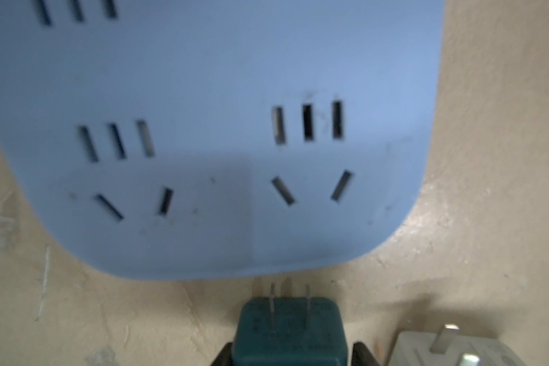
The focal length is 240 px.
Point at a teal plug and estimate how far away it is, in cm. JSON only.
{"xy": [289, 350], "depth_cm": 8.2}
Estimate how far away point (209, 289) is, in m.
0.10
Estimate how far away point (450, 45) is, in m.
0.07
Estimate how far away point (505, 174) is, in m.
0.08
